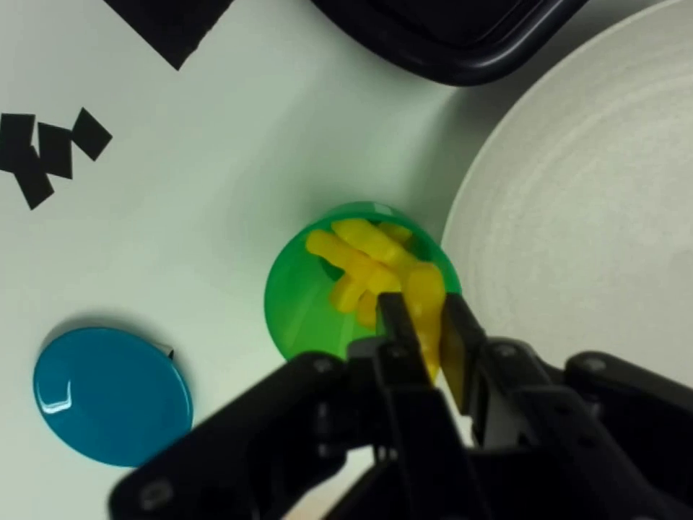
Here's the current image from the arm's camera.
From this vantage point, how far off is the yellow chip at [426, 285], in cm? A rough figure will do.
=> 17cm
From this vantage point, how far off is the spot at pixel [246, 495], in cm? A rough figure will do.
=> 9cm
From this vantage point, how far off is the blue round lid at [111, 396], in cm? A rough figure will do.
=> 31cm
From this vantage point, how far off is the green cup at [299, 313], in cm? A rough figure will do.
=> 24cm
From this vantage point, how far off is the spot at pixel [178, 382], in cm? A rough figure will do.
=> 30cm
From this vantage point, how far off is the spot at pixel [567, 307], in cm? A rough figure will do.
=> 28cm
